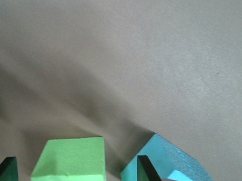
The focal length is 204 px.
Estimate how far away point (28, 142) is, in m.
0.221
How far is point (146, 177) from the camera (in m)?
0.122
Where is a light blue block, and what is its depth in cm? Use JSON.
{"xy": [174, 168], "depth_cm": 15.7}
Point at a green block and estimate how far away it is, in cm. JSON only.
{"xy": [71, 170], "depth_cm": 16.8}
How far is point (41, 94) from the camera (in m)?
0.207
